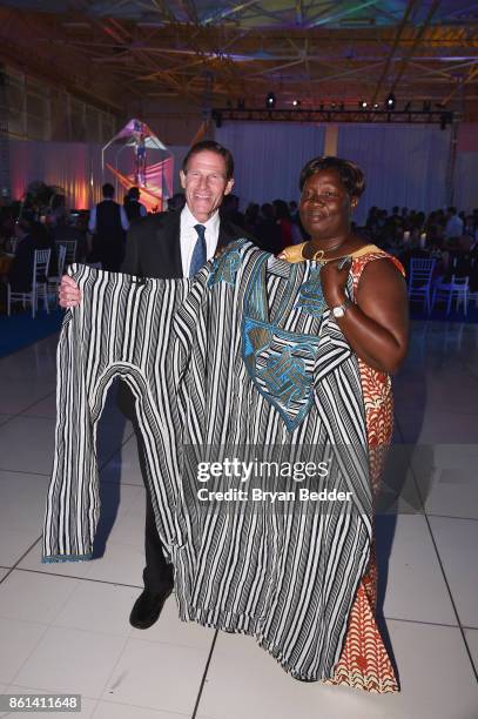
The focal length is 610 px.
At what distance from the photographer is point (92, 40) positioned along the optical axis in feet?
47.0

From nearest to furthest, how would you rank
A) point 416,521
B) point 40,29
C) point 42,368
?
point 416,521 < point 42,368 < point 40,29

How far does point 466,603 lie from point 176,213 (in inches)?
66.4

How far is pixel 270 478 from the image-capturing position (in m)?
1.64

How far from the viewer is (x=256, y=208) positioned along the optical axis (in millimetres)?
9875

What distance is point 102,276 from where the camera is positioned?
1.66 meters

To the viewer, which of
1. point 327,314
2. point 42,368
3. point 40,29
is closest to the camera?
point 327,314

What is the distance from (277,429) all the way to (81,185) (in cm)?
1570

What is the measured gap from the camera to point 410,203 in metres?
17.7

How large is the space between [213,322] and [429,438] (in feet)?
8.75

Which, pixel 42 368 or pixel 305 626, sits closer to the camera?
pixel 305 626

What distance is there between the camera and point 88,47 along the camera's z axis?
14.6m

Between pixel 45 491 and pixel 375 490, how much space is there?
181 cm

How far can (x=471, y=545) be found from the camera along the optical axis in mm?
2572

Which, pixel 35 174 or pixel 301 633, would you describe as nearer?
pixel 301 633

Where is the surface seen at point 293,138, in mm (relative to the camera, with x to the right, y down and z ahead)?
(1529, -6264, 17266)

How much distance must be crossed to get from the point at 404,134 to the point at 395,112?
1.99 m

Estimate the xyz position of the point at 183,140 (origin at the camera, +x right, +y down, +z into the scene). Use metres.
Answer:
(-1.93, -7.67, 21.36)

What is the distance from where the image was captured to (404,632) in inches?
79.0

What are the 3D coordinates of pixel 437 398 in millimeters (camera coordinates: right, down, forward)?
(1560, 309, 4797)

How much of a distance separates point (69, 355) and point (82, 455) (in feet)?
0.93

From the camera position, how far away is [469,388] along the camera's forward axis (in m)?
5.11

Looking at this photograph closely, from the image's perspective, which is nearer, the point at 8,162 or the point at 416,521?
the point at 416,521
